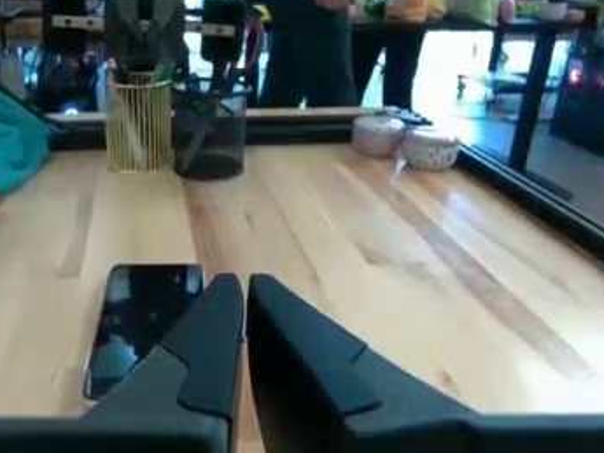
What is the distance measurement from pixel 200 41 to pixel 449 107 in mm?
3965

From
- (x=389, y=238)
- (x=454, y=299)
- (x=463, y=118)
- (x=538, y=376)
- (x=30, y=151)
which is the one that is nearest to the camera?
(x=538, y=376)

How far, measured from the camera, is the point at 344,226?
1.811 ft

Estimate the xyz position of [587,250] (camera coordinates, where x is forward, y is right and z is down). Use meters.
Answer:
(0.544, 0.245, 0.021)

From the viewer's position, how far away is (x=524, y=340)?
0.411 metres

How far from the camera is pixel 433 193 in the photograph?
2.128 feet

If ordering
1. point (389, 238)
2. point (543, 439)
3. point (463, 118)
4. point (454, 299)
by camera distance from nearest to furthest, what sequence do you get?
1. point (543, 439)
2. point (454, 299)
3. point (389, 238)
4. point (463, 118)

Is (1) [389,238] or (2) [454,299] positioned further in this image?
(1) [389,238]

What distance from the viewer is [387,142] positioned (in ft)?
2.442

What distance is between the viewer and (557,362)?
39.3 cm

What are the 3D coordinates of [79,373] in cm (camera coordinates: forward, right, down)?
(33.0, -13.5, 9.0)

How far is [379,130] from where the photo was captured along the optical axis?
74.5 cm

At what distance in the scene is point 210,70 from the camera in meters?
0.577

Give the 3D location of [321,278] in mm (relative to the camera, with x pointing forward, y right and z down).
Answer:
(460, 13, 41)

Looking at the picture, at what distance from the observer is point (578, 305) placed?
0.460 metres

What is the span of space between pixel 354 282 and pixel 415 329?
69 millimetres

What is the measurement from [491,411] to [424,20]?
7.950 feet

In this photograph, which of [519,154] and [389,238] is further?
[519,154]

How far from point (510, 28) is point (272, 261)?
2.643 metres

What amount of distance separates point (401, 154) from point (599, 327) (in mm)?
357

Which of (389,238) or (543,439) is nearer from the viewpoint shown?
(543,439)

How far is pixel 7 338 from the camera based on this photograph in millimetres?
352

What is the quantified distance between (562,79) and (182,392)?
425.4cm
